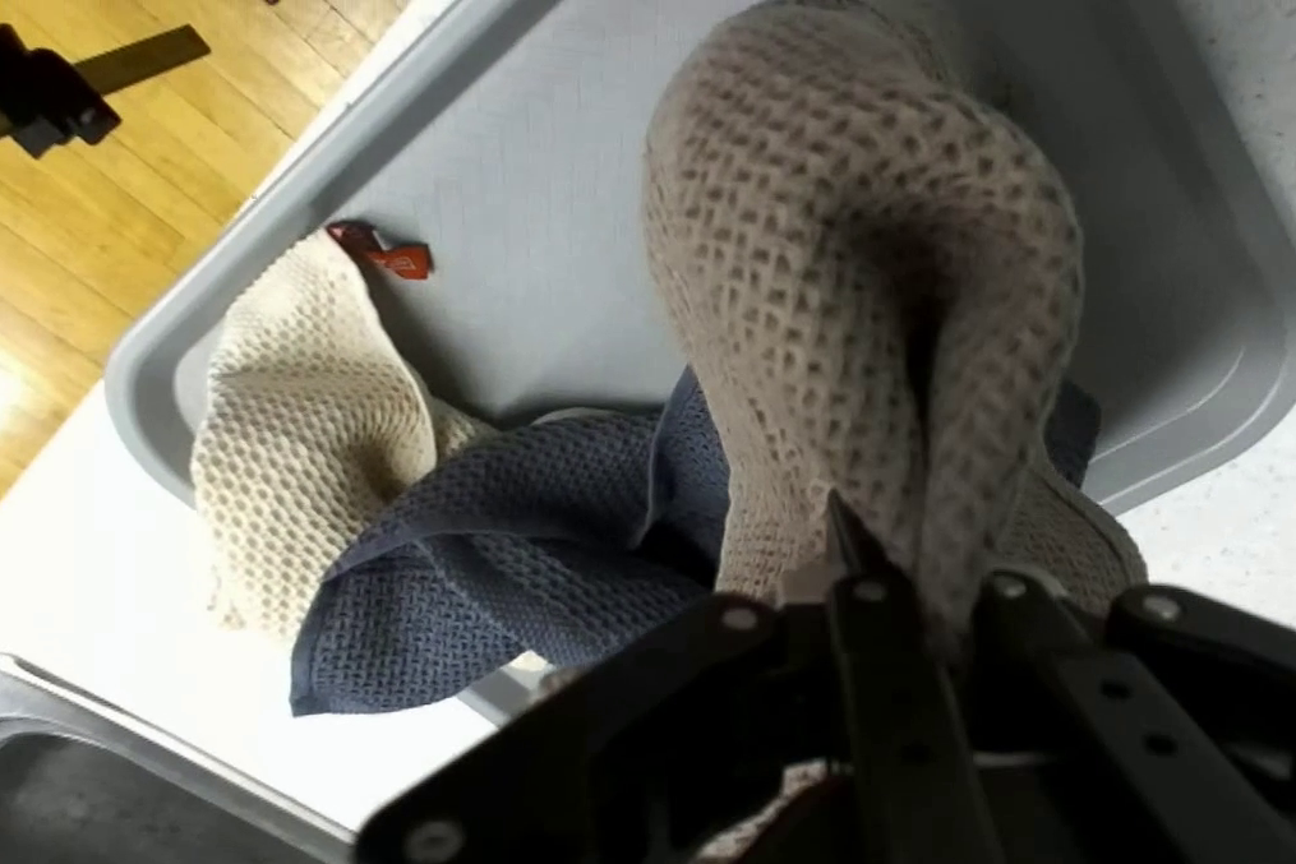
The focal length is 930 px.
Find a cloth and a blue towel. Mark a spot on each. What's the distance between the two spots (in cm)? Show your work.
Cloth: at (324, 432), depth ~ 32.9 cm
Blue towel: at (539, 550), depth ~ 33.8 cm
Difference across the image ~ 8.6 cm
Depth difference = 33.8 - 32.9 = 0.9 cm
Straight-line distance = sqrt(difference across the image**2 + depth difference**2) = sqrt(8.6**2 + 0.9**2) = 8.6 cm
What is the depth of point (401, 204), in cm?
33.7
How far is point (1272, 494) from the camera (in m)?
0.402
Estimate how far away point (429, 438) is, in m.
0.358
